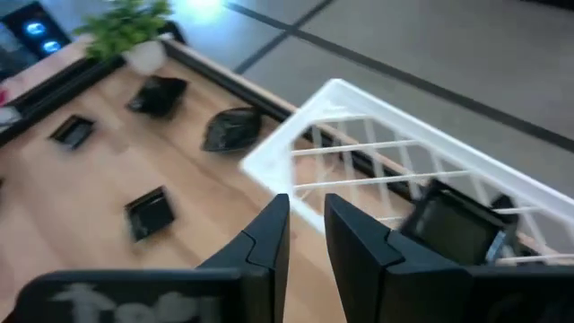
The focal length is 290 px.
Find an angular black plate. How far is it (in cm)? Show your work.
Position in the image: (74, 130)
Edge pixels: (61, 144), (86, 119)
Size in the image = sqrt((86 - 61)**2 + (144 - 119)**2) = 35 px
Real size ~ 5.7 cm
Distance = focal length * real size / size in the image = 290 * 5.7 / 35 = 47.2 cm
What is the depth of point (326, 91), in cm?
29.3
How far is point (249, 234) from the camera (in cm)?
7.3
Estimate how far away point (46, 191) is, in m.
0.455
